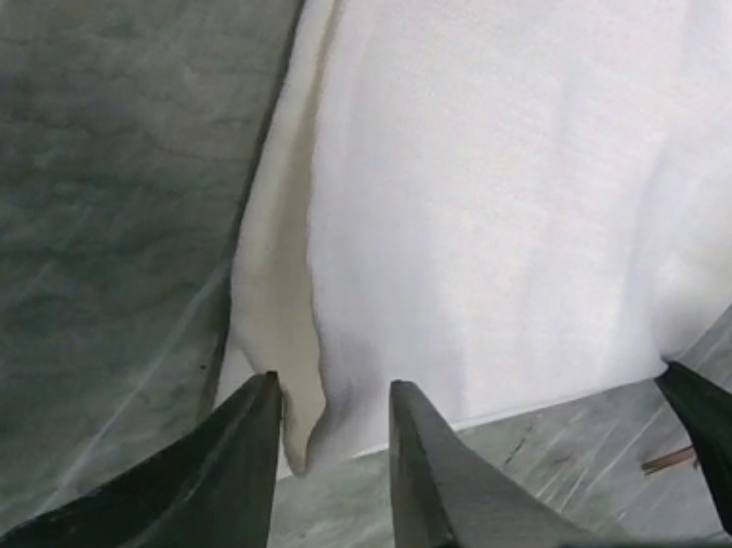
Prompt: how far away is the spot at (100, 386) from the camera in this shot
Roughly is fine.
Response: Roughly 15 centimetres from the viewpoint.

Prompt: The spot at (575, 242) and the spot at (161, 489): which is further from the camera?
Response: It's the spot at (575, 242).

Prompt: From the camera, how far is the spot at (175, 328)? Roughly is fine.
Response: The depth is 16 centimetres.

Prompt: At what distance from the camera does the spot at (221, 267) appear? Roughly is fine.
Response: About 16 centimetres.

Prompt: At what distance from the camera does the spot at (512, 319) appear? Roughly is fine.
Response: 22 centimetres or so.

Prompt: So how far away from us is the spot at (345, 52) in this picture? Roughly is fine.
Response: It's 14 centimetres away.

